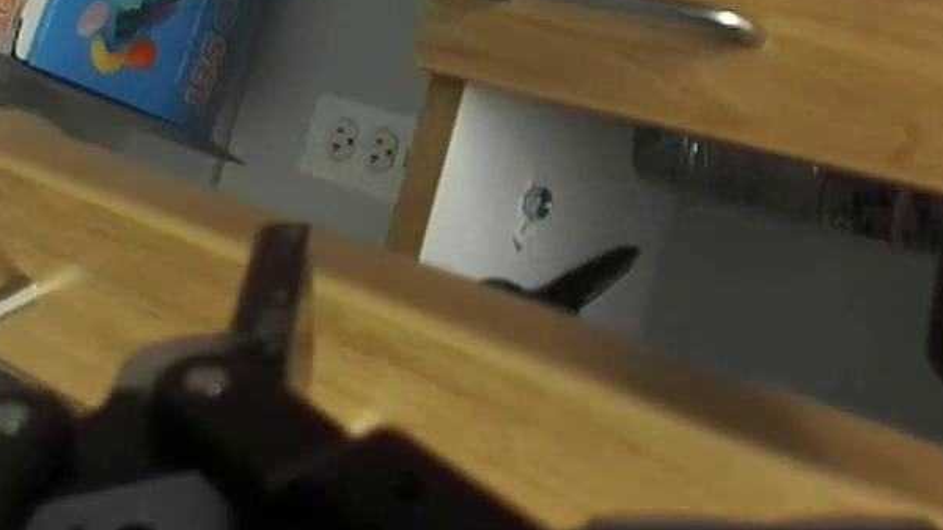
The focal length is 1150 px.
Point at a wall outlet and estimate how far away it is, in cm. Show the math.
Position in the image: (357, 142)
Opposite edges: (347, 186), (367, 105)
Apparent size = √((367 − 347)² + (186 − 105)²) = 83 px
Physical size ≈ 6.6 cm
Distance from the camera = focal length × physical size / apparent size = 1150 × 6.6 / 83 = 91.4 cm
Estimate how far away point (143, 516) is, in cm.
11.4
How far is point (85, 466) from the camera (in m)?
0.11
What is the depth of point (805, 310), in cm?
67.9
